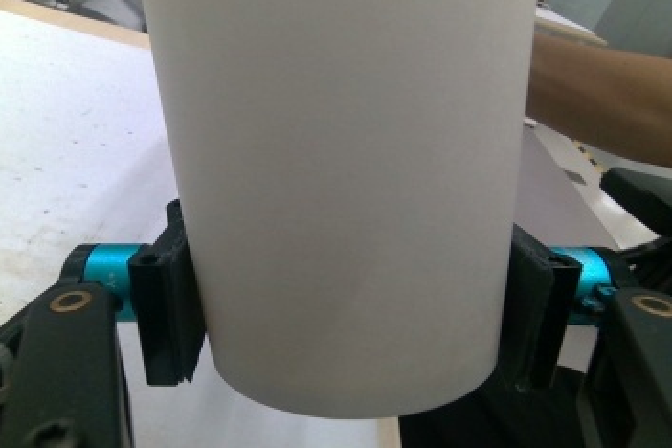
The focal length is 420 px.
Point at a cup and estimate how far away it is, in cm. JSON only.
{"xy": [341, 198], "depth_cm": 6.1}
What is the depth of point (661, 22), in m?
3.49
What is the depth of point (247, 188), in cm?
6.3
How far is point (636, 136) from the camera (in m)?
0.29
